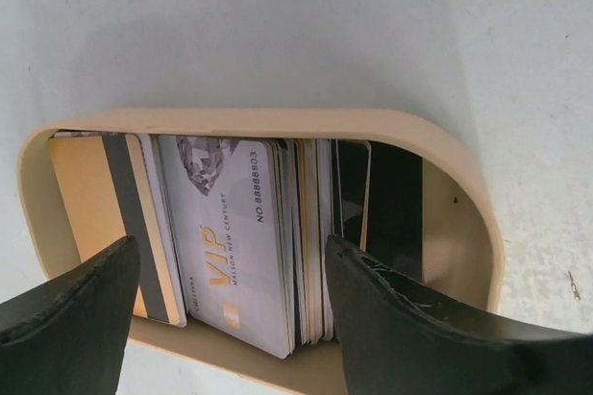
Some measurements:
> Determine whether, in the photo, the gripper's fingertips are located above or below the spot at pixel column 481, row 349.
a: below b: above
b
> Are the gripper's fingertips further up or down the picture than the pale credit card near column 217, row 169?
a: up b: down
b
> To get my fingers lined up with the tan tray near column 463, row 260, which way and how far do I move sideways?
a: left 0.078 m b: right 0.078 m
b
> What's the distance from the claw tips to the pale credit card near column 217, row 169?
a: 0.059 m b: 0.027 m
b
